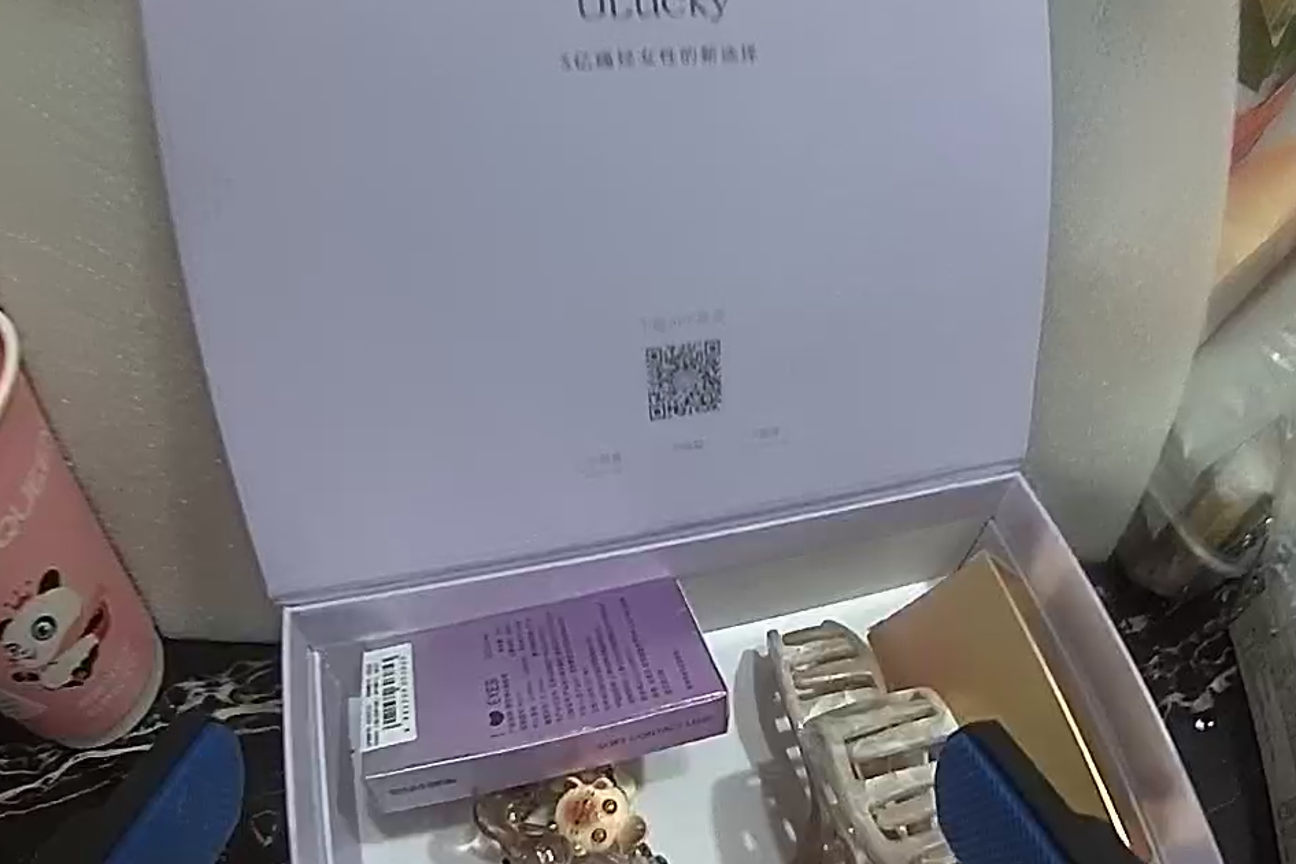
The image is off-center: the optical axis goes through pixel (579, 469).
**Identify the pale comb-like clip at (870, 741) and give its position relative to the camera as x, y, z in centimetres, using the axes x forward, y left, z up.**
[18.7, -7.0, -6.3]

